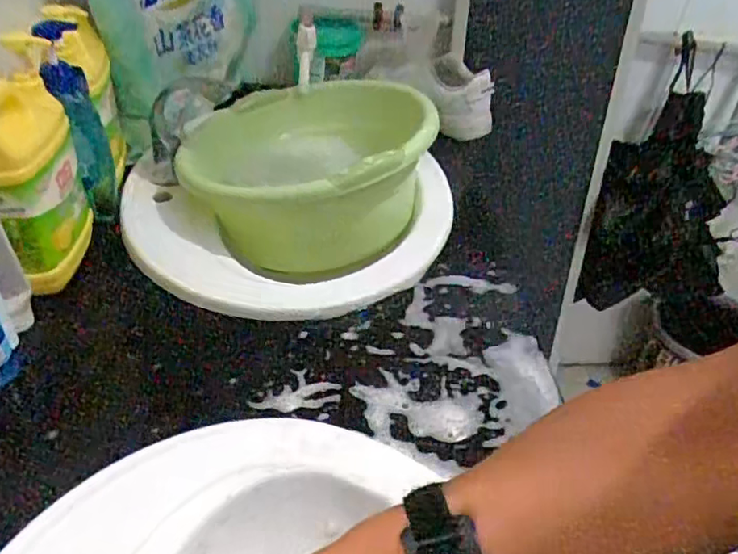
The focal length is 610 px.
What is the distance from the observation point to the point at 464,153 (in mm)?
1058

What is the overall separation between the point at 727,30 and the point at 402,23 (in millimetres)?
566

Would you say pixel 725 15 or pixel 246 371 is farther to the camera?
pixel 725 15

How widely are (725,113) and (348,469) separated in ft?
3.486

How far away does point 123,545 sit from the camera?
44.5 cm

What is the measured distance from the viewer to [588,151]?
4.037 ft

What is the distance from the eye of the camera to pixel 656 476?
293 millimetres

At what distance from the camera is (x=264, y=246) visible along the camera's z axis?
0.774 m

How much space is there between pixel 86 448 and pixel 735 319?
1506 mm

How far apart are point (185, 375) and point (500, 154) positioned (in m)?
0.752

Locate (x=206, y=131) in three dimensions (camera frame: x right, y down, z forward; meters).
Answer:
(-0.241, -0.217, 0.895)

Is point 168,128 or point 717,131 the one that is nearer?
point 168,128

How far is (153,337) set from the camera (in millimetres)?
615

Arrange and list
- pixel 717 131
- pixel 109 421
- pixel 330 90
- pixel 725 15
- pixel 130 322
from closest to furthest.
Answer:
pixel 109 421, pixel 130 322, pixel 330 90, pixel 725 15, pixel 717 131

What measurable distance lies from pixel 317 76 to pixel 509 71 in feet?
1.042

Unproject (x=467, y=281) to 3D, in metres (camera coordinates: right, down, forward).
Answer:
(0.116, 0.005, 0.735)

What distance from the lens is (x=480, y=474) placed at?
0.316m

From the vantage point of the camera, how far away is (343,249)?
2.592ft

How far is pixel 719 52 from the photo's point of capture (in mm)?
1124

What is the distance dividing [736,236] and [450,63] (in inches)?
30.31

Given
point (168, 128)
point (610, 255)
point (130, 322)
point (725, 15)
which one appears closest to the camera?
point (130, 322)

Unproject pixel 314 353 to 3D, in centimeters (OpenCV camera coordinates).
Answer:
(-5.6, 7.8, 62.2)

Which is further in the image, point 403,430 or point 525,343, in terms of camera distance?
point 525,343
